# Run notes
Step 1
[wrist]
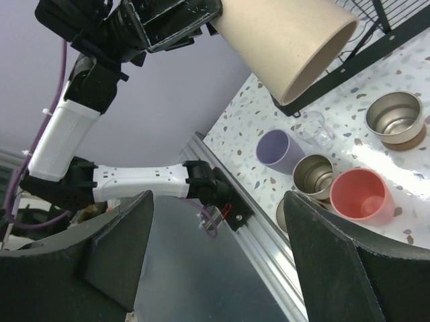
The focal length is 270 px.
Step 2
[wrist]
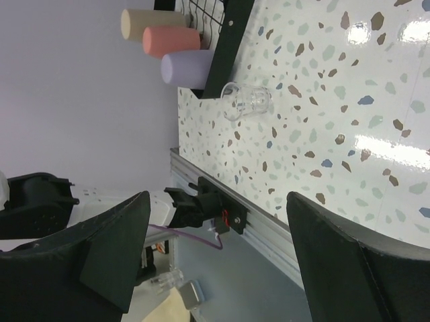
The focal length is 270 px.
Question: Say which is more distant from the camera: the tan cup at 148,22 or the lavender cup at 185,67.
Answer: the tan cup

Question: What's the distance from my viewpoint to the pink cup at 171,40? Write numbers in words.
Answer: five hundred thirty-five millimetres

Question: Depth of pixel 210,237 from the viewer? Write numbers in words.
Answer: seven hundred forty-four millimetres

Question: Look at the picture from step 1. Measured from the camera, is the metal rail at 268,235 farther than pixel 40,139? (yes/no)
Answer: yes

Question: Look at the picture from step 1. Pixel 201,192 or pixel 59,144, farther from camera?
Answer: pixel 201,192

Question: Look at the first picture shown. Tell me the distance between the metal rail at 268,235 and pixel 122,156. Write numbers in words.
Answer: five hundred twenty millimetres

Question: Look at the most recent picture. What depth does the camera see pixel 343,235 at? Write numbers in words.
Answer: eighty-three millimetres

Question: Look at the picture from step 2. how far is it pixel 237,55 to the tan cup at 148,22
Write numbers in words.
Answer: two hundred fourteen millimetres

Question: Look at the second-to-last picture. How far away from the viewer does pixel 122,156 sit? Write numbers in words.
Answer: eight hundred thirty-one millimetres

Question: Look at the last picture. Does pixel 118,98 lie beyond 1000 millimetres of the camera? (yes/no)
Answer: no

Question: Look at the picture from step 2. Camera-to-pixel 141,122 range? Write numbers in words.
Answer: seven hundred eighty millimetres

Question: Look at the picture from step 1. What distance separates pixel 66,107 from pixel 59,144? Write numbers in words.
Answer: seventy-two millimetres

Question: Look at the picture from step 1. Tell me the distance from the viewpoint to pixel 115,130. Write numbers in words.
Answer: seven hundred seventy-seven millimetres

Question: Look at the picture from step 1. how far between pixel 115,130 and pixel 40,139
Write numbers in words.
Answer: three hundred fifty-one millimetres

